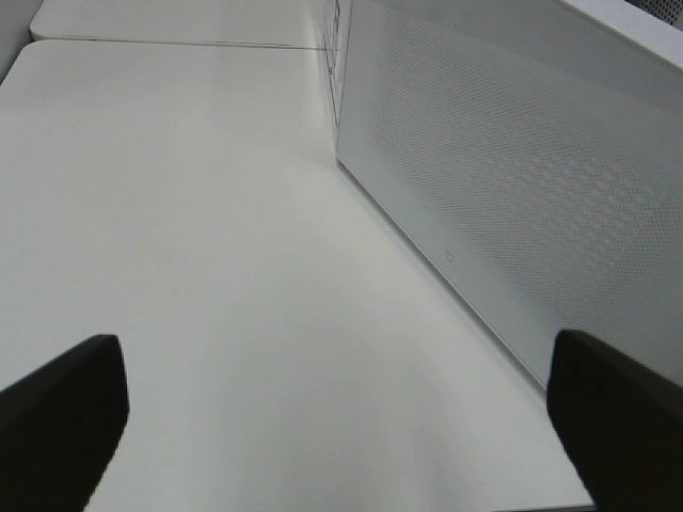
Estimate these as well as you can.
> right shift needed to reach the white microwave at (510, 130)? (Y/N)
Y
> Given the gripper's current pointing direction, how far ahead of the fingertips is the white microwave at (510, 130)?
About 21.9 centimeters
